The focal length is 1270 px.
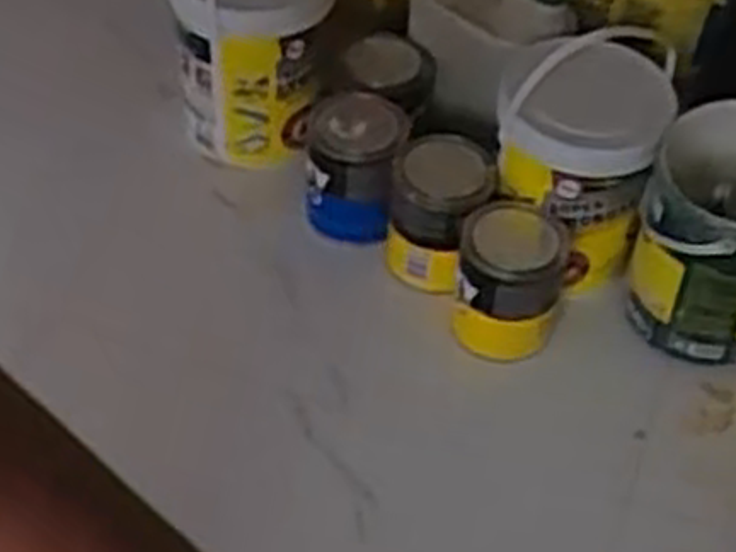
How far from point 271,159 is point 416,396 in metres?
0.35

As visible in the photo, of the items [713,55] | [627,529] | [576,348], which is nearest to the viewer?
[627,529]

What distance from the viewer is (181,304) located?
1374 millimetres

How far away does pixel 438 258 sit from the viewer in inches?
51.46

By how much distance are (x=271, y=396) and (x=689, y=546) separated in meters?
0.43

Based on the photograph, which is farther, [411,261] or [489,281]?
[411,261]

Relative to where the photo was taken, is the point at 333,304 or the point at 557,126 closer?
the point at 557,126

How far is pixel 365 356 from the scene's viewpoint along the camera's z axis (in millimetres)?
1294

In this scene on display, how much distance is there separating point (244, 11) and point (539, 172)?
34.4 centimetres

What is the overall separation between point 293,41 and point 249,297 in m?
0.27

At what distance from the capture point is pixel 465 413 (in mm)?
1246

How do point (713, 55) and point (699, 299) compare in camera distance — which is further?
point (713, 55)

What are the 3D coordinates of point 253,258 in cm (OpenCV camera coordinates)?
(-12.4, -1.7, 141.4)

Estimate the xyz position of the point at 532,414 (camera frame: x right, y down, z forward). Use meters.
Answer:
(0.163, 0.137, 1.241)

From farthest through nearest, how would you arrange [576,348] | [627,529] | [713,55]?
1. [713,55]
2. [576,348]
3. [627,529]

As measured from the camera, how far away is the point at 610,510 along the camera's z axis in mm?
1167

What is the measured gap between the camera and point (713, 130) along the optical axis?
1.24m

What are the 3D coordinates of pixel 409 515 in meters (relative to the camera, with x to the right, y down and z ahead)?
(0.039, 0.223, 1.169)

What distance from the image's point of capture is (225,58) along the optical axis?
137.5cm

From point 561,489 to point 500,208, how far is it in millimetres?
283

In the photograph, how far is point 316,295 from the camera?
136.8 cm

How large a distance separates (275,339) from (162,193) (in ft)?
0.79

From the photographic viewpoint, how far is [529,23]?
131.9 centimetres
